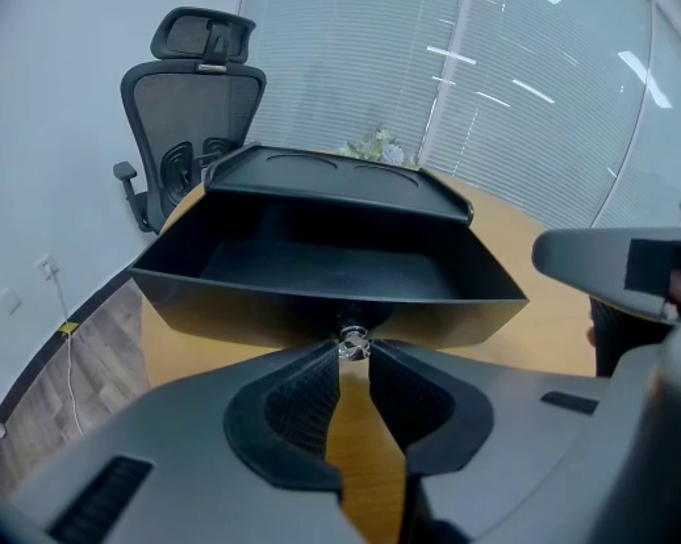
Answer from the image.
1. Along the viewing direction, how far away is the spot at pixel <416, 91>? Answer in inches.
That's 21.8 inches.
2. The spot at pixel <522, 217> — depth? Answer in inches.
Estimated at 18.3 inches.
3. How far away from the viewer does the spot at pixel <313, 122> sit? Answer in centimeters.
Its depth is about 74.5 centimeters.
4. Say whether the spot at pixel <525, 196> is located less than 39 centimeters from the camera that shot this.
nope
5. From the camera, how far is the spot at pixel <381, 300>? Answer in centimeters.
That's 10.2 centimeters.
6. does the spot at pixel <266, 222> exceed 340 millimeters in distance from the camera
nope
